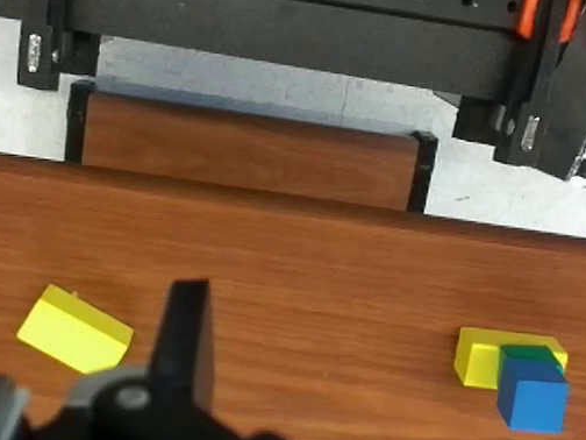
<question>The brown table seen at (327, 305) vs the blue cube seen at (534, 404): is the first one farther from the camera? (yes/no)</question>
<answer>Yes.</answer>
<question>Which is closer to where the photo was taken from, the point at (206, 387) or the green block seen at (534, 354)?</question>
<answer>Pretty sure it's the point at (206, 387).</answer>
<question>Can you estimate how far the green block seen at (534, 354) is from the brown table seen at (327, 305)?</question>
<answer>It comes to 128 mm.</answer>
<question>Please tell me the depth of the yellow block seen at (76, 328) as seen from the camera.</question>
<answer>Roughly 490 mm.</answer>
